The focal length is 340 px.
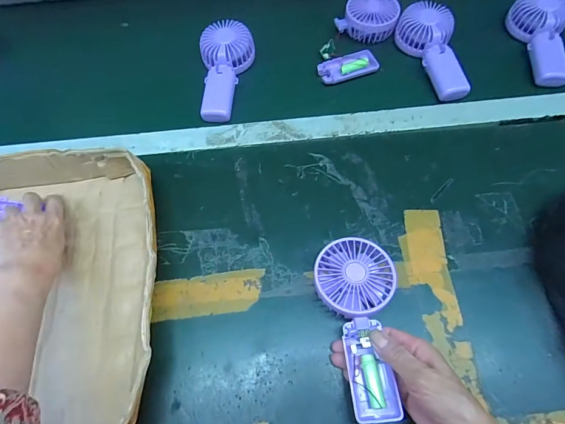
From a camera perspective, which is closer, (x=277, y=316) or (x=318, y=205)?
(x=277, y=316)

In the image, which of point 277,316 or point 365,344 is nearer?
point 365,344

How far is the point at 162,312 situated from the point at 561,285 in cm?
46.2

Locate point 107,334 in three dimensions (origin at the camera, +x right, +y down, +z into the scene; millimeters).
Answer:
(-199, 139, 377)

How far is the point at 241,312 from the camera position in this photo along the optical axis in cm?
39.6

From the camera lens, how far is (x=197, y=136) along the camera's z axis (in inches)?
20.29

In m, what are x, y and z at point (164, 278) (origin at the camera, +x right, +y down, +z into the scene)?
(-0.146, 0.083, 0.415)

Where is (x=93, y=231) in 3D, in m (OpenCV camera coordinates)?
(-0.249, 0.026, 0.440)

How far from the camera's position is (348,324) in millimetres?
365

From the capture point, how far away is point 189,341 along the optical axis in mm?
382

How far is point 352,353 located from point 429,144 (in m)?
0.328

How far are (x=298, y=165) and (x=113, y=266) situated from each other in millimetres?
278

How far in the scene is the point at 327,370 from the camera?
1.203 feet

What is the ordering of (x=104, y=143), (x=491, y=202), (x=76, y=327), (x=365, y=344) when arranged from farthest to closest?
(x=104, y=143) > (x=491, y=202) > (x=76, y=327) > (x=365, y=344)

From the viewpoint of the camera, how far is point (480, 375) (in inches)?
14.35

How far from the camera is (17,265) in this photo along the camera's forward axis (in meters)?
0.331

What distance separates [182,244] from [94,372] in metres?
0.170

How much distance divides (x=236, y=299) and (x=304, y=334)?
8.9 cm

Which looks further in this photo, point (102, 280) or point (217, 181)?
point (217, 181)

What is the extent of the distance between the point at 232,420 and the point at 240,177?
0.975 feet

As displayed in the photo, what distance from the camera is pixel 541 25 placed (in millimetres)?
576

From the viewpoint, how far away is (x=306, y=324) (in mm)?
390

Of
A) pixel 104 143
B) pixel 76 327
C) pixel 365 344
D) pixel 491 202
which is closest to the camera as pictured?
pixel 365 344
